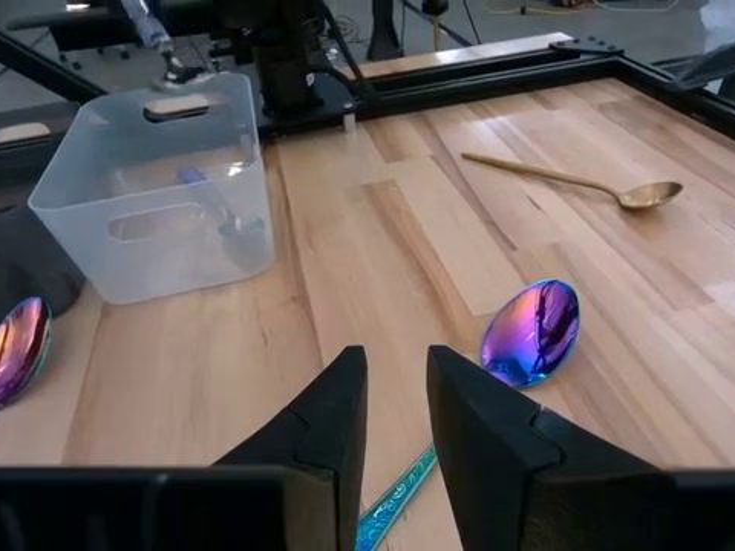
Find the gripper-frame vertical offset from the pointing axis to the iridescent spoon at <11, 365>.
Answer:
Down by 8.9 cm.
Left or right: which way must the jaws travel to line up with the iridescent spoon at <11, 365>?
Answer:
Left.
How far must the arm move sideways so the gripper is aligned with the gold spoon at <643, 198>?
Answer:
Right by 20.4 cm.
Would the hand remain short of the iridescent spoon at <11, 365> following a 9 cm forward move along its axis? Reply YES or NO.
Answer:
YES.
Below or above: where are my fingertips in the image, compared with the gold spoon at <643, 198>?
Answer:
Below.
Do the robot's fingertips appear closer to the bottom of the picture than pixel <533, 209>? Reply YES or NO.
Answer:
YES.
